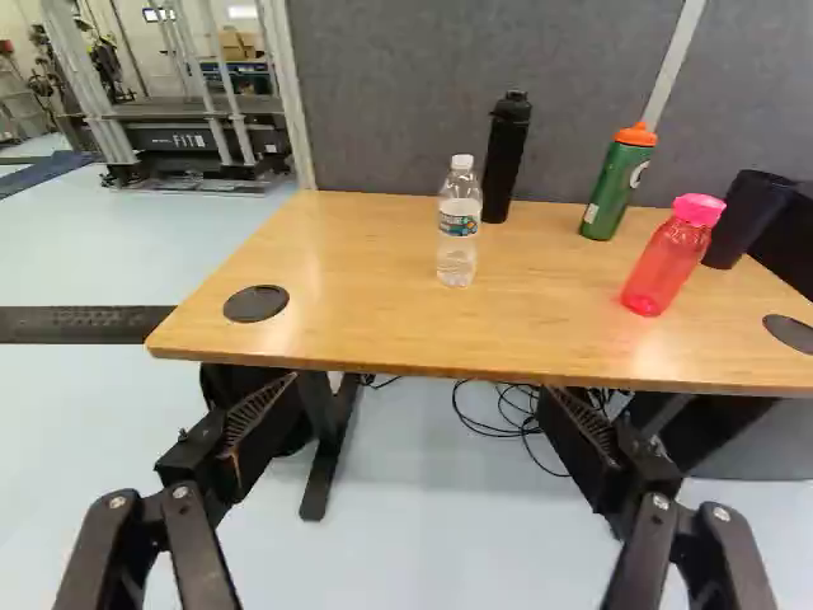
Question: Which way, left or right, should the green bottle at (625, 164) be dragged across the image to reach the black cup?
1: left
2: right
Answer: 2

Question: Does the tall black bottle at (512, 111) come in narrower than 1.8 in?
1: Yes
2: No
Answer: 2

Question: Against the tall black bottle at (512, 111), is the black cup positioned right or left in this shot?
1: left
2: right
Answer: 2

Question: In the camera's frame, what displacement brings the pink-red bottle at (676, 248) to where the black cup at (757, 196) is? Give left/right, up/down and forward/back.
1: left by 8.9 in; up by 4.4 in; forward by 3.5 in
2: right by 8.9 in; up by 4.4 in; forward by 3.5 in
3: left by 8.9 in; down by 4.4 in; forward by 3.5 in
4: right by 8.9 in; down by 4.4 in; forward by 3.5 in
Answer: 2

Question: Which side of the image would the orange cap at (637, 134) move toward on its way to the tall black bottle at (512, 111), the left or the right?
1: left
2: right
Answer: 1

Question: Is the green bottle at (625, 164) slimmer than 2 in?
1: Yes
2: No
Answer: 2

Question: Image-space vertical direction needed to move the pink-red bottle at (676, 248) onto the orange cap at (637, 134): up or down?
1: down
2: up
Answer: 2

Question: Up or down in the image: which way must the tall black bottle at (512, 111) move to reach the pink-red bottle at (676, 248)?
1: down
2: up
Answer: 1

